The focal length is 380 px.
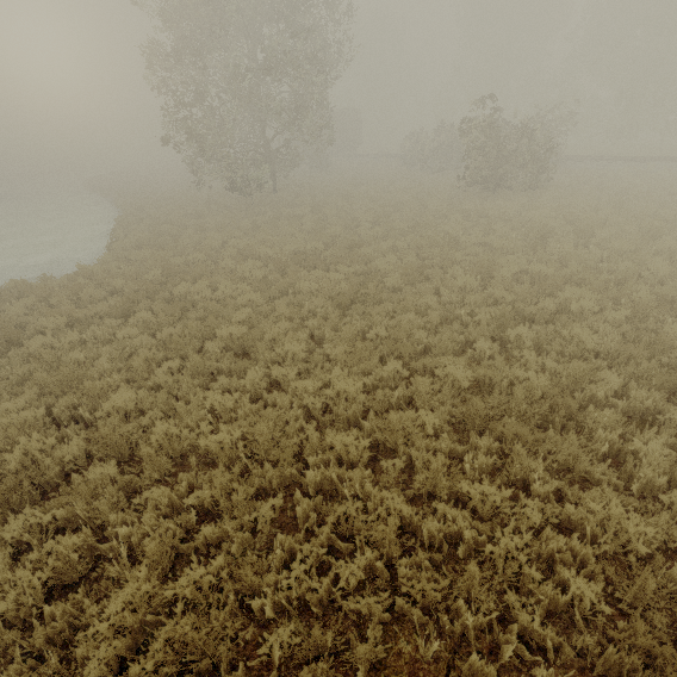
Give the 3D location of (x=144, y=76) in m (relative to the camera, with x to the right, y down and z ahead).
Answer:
(-9.99, -13.51, 20.81)

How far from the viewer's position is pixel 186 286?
11.6 m

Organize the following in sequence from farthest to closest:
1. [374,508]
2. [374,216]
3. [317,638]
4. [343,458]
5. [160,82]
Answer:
[160,82] > [374,216] > [343,458] > [374,508] > [317,638]

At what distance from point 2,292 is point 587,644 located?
58.3ft

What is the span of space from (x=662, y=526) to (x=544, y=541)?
127 cm

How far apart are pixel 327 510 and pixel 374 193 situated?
21.9 m

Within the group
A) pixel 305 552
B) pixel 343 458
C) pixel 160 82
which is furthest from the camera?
pixel 160 82

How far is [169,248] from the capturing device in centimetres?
1554

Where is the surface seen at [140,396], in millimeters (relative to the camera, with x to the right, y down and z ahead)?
(-3576, 1060, 7022)

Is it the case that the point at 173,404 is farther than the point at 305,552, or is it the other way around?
the point at 173,404

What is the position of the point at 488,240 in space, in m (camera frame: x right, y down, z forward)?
(5.43, -3.53, 13.73)

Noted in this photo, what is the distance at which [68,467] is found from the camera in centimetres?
582

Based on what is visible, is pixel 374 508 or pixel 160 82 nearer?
pixel 374 508

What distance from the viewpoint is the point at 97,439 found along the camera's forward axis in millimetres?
5822

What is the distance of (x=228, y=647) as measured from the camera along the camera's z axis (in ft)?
11.8

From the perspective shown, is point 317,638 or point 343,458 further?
point 343,458

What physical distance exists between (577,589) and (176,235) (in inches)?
776

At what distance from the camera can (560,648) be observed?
3358 millimetres

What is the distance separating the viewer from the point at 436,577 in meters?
3.93

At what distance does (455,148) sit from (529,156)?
8802mm

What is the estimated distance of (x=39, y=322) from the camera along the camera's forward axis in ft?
35.1
